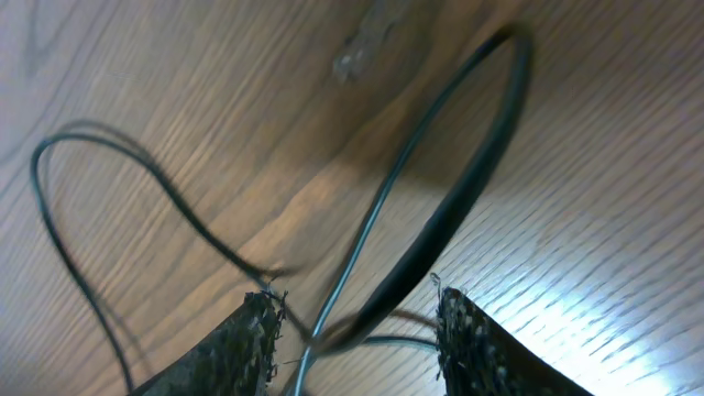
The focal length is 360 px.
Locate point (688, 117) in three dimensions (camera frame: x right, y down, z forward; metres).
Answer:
(0.130, -0.030, 0.136)

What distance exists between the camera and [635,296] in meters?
0.15

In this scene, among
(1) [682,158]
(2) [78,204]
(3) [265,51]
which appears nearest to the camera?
(1) [682,158]

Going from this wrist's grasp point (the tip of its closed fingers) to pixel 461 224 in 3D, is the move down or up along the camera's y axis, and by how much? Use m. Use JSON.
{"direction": "up", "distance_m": 0.021}

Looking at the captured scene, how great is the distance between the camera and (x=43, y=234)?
0.28 meters

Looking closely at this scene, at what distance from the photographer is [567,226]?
15.3 cm

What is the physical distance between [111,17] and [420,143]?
0.729ft

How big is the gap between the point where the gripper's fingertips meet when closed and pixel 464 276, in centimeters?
9.4

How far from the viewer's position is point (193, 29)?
8.35 inches

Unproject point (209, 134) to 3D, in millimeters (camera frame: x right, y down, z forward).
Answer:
(-84, -37, 215)

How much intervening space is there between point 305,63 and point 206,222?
4.47 inches

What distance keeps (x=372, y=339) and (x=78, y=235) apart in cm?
23.2

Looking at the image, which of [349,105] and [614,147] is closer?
[614,147]

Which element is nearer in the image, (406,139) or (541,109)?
(541,109)

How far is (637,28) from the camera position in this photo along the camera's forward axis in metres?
0.14

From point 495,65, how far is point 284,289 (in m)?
0.16

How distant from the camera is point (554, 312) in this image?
0.518 ft

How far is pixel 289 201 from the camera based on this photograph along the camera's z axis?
0.20 metres

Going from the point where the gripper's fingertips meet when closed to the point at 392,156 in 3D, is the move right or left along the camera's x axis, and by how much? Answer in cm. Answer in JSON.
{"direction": "right", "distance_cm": 2.2}

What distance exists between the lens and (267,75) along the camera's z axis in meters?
0.20

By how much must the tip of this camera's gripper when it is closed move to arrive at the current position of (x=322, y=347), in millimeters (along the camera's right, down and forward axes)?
(-14, 50, 106)

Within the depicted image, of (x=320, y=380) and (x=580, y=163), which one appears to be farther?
(x=320, y=380)

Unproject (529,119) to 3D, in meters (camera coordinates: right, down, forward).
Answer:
(0.079, -0.033, 0.155)

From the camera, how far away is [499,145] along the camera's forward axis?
0.524 ft

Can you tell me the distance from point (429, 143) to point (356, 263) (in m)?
0.07

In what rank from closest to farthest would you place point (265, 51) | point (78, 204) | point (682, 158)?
point (682, 158) → point (265, 51) → point (78, 204)

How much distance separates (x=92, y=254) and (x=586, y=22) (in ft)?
1.08
